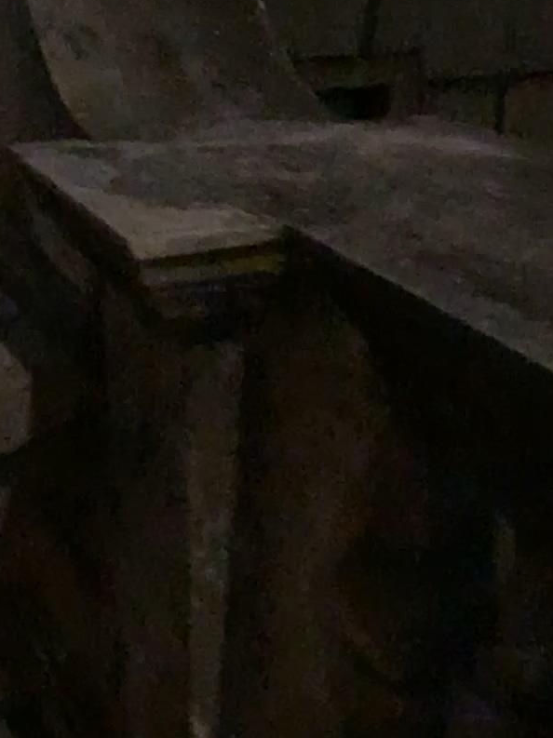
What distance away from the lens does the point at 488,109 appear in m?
2.15

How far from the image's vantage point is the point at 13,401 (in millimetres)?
1868

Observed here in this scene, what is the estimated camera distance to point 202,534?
180 centimetres

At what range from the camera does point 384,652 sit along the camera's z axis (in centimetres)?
186

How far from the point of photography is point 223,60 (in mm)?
2277

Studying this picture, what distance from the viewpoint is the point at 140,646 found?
1937 mm

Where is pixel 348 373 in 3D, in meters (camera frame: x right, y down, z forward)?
(0.08, 0.01, 1.75)

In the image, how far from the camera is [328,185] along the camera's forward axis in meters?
1.71

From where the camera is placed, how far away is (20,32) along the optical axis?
7.90ft

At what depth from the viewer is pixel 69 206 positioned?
1.76 metres
